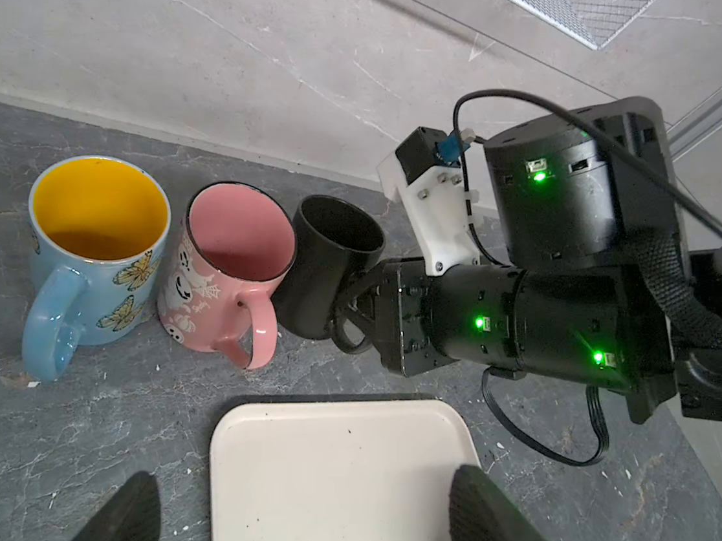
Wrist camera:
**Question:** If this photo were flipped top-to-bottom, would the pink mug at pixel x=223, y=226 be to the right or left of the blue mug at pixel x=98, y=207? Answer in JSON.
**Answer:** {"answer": "right"}

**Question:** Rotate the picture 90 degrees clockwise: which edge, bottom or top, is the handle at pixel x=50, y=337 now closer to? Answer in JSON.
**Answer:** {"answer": "top"}

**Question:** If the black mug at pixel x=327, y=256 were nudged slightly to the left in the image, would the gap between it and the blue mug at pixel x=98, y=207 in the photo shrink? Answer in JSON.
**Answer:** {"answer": "yes"}

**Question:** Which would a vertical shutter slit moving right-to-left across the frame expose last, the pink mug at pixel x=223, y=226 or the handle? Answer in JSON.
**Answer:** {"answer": "the handle"}

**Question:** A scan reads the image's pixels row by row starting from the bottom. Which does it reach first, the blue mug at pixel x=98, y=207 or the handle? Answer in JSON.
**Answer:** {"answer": "the handle"}

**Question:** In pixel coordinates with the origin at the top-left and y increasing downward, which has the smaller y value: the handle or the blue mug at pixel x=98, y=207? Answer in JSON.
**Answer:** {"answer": "the blue mug"}

